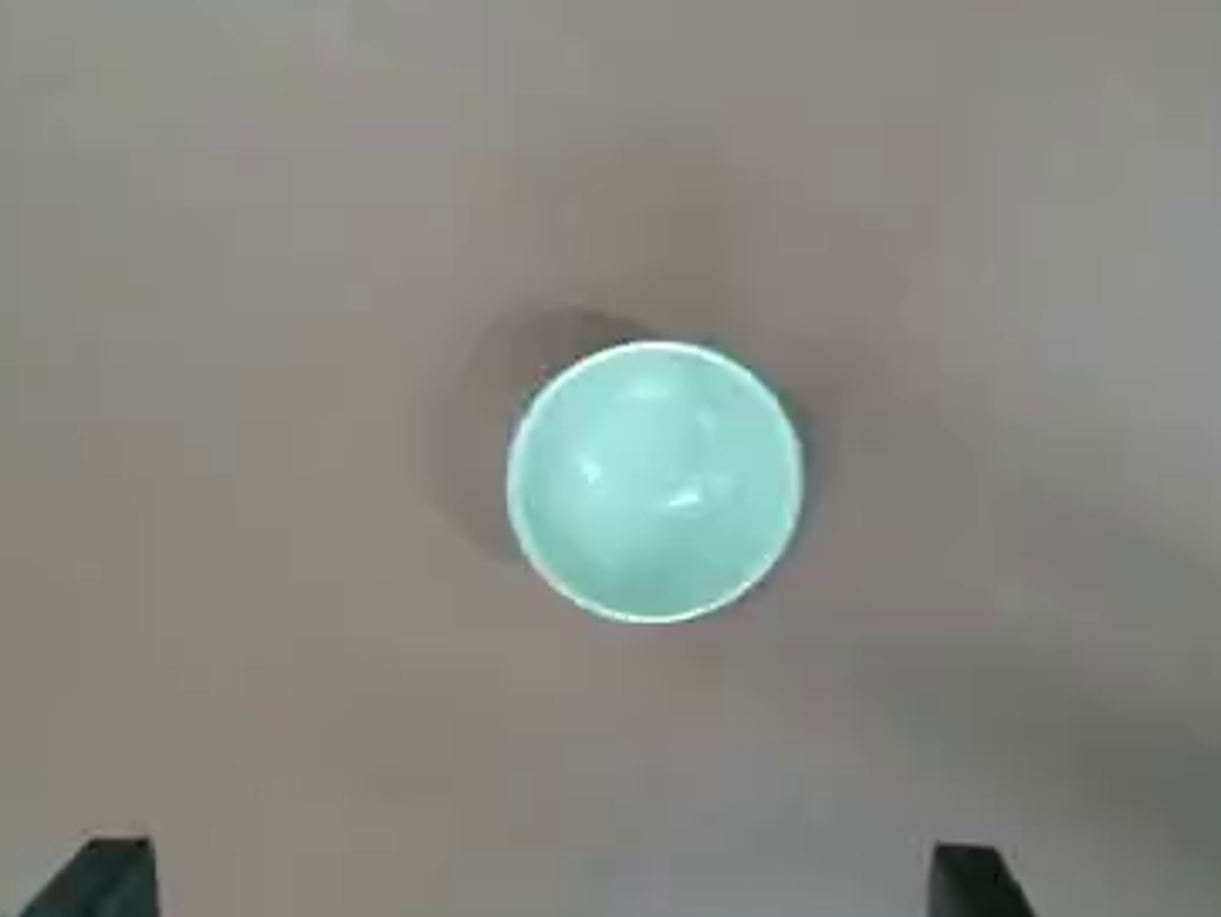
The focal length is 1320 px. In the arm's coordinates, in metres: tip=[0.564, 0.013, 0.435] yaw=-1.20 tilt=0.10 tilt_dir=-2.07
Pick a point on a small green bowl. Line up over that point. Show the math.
Small green bowl: at (654, 485)
Spot straight below the gripper: (552, 350)
Error right in the image ≈ 0.045 m
Error up in the image ≈ -0.059 m
Image right, in the arm's axes = (cos(yaw), sin(yaw)) = (cos(-1.20), sin(-1.20)) = (0.362, -0.932)
Image up, in the arm's axes = (-sin(yaw), cos(yaw)) = (0.932, 0.362)
Move = error right × image right + error up × image up = 0.045 × (0.362, -0.932) + (-0.059) × (0.932, 0.362) = (-0.039, -0.063) m
Goal = tip + move = (0.564, 0.013) + (-0.039, -0.063) = (0.525, -0.050) m
Distance to move = √((-0.039)² + (-0.063)²) = 0.074 m
Lined up already (within 0.02 m)? 0.074 ≥ 0.02, so no
